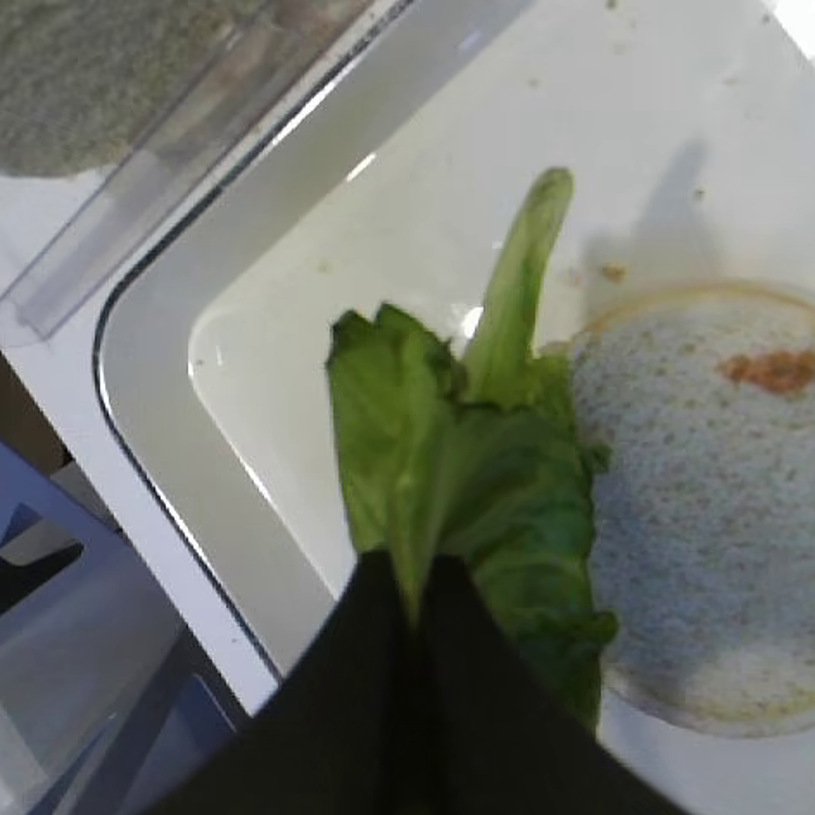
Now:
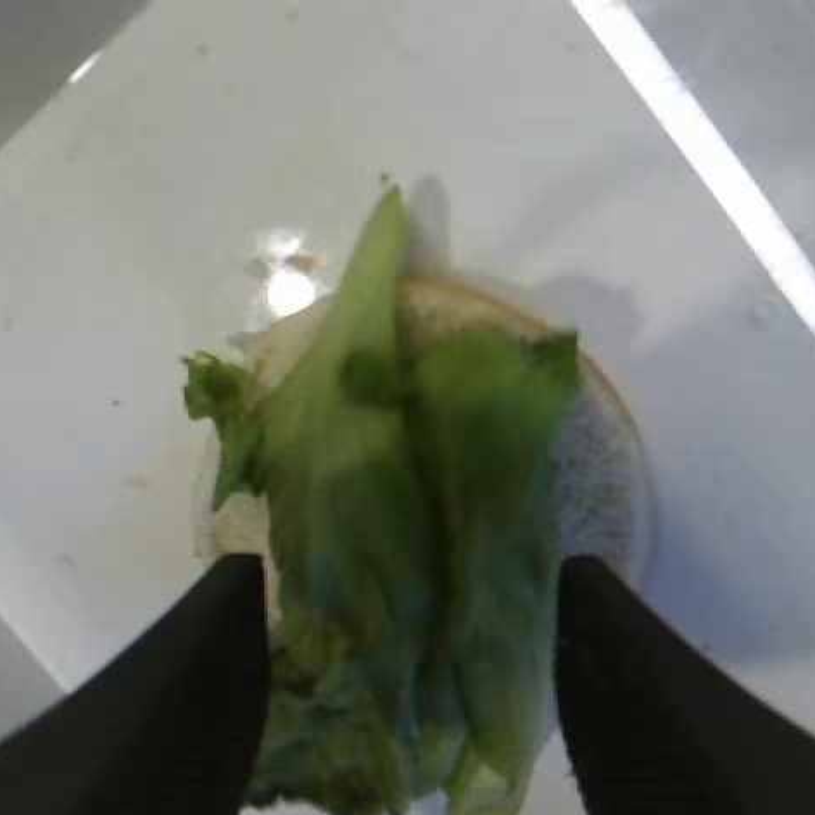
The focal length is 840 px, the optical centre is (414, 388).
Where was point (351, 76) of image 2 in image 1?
[670, 110]
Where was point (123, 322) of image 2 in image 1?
[448, 322]
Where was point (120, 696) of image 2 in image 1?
on the gripper
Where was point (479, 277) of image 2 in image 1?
[781, 286]
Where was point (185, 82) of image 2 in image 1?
[520, 119]
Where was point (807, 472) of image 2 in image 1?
out of view
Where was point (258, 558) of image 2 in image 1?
on the gripper
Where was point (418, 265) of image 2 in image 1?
[722, 275]
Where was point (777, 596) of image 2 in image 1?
out of view
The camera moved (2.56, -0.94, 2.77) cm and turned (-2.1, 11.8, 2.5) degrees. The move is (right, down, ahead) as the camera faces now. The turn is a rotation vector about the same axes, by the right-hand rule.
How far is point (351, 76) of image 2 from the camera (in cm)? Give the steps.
In image 1: (670, 110)
Lens distortion: small
Without the rotation = (670, 110) rotated by (2.1, -11.8, -2.5) degrees = (479, 80)
Shift in x = 479 − 351 = 128 px
Pixels from centre = 479 − 414 = 65 px
Depth = (focal length × move right − pixels from centre × move ahead) ÷ shift = (840 × 2.56 − 65 × 2.77) ÷ 128 = (2150.4 − 180.05) ÷ 128 = 1970.35 ÷ 128 = 15.4 cm
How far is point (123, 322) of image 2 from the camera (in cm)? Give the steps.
In image 1: (448, 322)
Lens distortion: small
Without the rotation = (448, 322) rotated by (2.1, -11.8, -2.5) degrees = (270, 292)
Shift in x = 270 − 123 = 147 px
Pixels from centre = 270 − 414 = -144 px
Depth = (focal length × move right − pixels from centre × move ahead) ÷ shift = (840 × 2.56 − (-144) × 2.77) ÷ 147 = (2150.4 − (-398.88)) ÷ 147 = 2549.28 ÷ 147 = 17.3 cm
